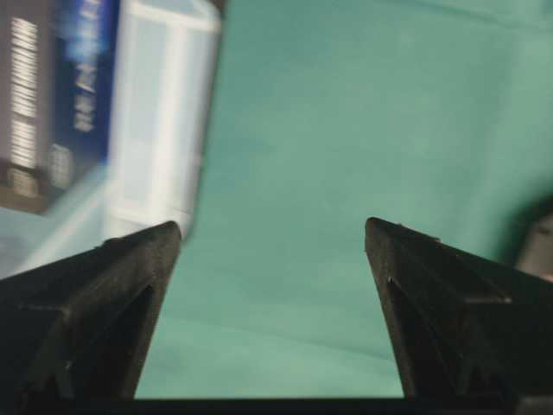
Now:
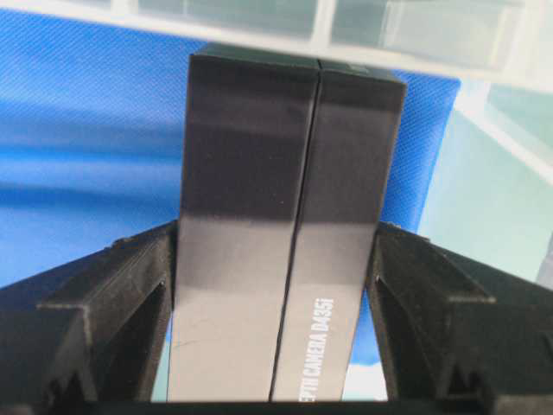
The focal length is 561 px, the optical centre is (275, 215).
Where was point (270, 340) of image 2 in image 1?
out of view
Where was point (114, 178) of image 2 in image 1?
out of view
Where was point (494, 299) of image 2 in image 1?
on the gripper
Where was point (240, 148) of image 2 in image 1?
out of view
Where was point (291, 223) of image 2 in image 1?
out of view
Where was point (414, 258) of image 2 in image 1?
on the gripper
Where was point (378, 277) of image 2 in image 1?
on the gripper
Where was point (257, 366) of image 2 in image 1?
out of view
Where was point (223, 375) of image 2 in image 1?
out of view
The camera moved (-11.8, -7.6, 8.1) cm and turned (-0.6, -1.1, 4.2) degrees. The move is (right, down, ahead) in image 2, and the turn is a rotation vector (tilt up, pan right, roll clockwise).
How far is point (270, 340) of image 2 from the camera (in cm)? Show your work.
Same point in image 1: out of view, so can't triangulate
Depth: about 15.4 cm
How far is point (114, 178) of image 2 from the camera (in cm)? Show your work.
Same point in image 1: out of view, so can't triangulate
Depth: about 22.9 cm
